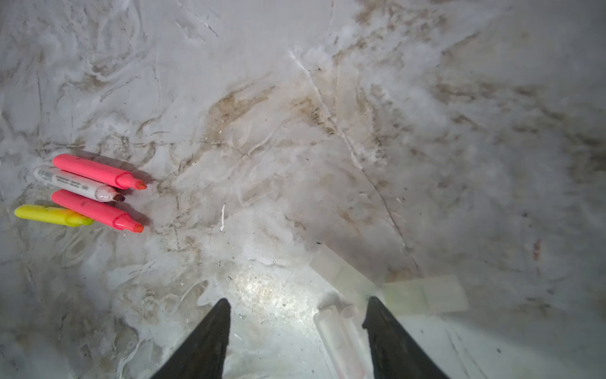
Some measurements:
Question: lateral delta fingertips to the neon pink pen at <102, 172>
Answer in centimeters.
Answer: 16.9cm left to line up with the neon pink pen at <102, 172>.

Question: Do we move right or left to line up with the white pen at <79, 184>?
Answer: I'd say left.

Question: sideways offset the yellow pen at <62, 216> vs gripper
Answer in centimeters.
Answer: Close to 22.6cm left.

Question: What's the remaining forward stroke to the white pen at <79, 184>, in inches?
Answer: 4.5in along the approach axis.

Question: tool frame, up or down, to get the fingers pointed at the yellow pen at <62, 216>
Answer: To aim directly at the yellow pen at <62, 216>, the end effector must shift, in its own frame, down.

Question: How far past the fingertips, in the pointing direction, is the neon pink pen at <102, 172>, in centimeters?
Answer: Still 11.1cm.

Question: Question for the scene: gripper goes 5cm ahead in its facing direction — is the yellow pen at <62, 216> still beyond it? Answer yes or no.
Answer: Yes.

